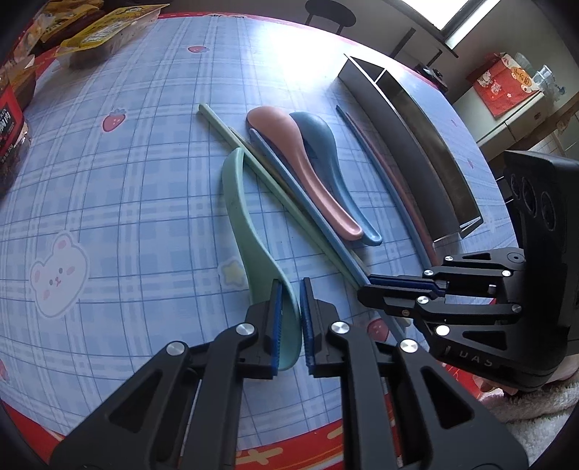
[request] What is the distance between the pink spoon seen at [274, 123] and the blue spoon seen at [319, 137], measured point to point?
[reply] 4.0cm
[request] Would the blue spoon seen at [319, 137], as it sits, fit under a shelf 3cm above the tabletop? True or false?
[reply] true
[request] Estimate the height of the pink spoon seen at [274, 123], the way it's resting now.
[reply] 1.8cm
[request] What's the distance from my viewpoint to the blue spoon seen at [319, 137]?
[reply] 17.7cm
